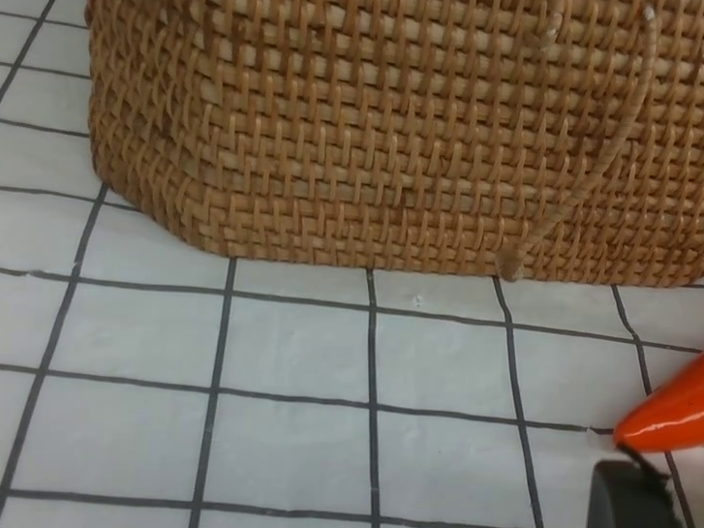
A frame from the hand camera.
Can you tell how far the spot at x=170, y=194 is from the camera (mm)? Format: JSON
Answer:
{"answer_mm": 287}
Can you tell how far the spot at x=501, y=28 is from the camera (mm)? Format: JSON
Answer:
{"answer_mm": 249}
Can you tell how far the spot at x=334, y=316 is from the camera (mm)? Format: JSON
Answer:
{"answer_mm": 282}
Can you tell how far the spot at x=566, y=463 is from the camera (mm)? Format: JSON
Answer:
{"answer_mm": 252}
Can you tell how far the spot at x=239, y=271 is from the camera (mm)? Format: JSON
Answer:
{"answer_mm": 290}
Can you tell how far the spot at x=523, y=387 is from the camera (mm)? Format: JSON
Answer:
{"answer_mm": 273}
